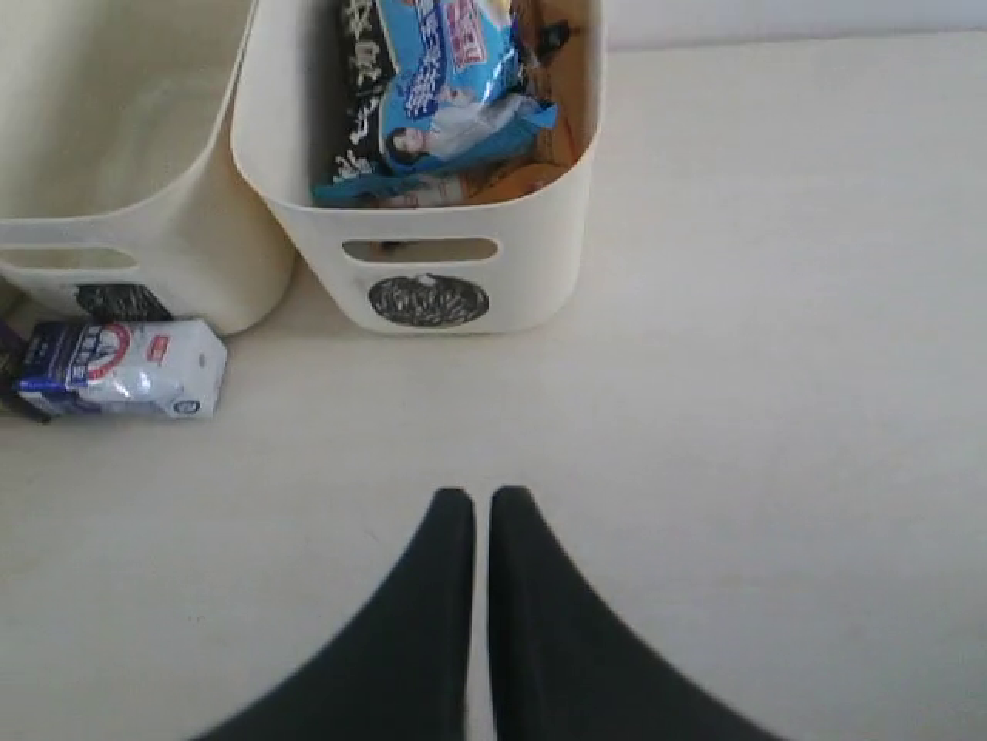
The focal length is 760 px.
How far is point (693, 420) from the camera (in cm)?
43.1
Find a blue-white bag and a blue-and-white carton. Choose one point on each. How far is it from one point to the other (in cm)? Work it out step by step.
Blue-white bag: pixel (455, 79), depth: about 41.1 cm
Blue-and-white carton: pixel (121, 368), depth: about 43.0 cm
Gap across the image: about 24.5 cm
Depth gap = 43.0 - 41.1 = 1.9 cm
Total distance = sqrt(gap across the image^2 + depth gap^2) = sqrt(24.5^2 + 1.9^2) = 24.6 cm
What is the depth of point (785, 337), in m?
0.45
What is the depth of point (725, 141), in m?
0.52
